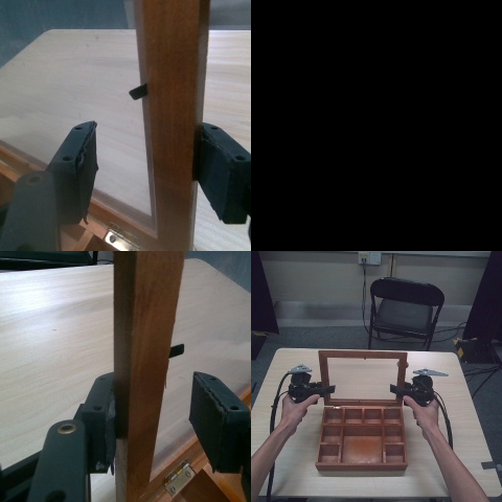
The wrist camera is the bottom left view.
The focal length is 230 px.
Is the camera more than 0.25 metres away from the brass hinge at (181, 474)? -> no
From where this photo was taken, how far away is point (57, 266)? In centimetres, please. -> around 86.9 centimetres
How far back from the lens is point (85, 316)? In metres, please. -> around 0.309 metres
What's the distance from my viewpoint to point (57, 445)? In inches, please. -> around 2.4 inches
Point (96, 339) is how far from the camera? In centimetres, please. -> around 28.7 centimetres
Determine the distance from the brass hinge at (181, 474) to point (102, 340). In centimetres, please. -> around 18.7 centimetres
